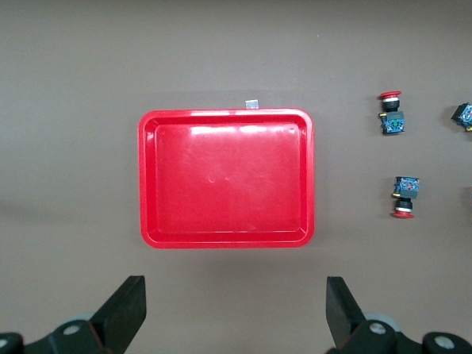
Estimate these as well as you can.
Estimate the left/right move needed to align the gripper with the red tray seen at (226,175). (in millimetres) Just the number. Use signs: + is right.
-49
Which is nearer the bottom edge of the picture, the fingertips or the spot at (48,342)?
the spot at (48,342)
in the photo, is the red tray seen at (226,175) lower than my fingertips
no
